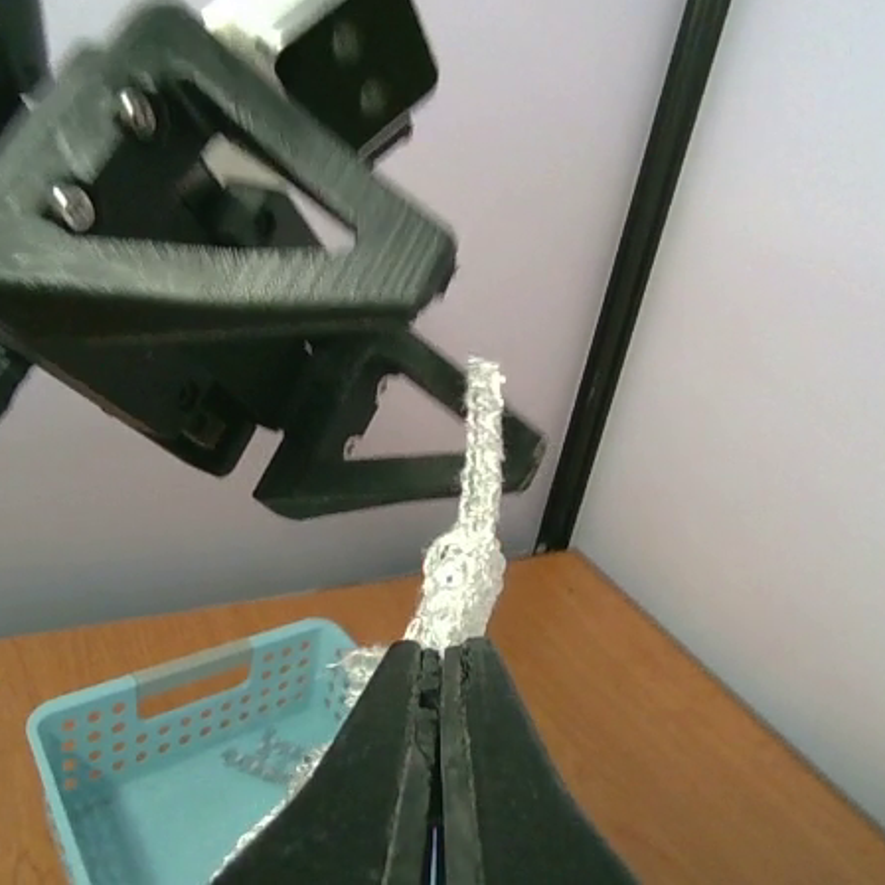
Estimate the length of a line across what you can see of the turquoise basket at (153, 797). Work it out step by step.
Actual size ≈ 11.8 cm
Edge pixels: (179, 661), (234, 840)
Size in pixels = √((234 − 179)² + (840 − 661)²) = 187 px
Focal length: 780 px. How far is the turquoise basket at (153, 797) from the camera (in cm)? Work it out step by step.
Distance = focal length × actual size ÷ size in pixels = 780 × 11.8 ÷ 187 = 49.2 cm
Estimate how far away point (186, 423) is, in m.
0.183
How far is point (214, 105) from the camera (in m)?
0.136
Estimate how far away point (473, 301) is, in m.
0.763
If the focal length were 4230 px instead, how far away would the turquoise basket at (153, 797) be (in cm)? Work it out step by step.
Distance = focal length × actual size ÷ size in pixels = 4230 × 11.8 ÷ 187 = 266.9 cm
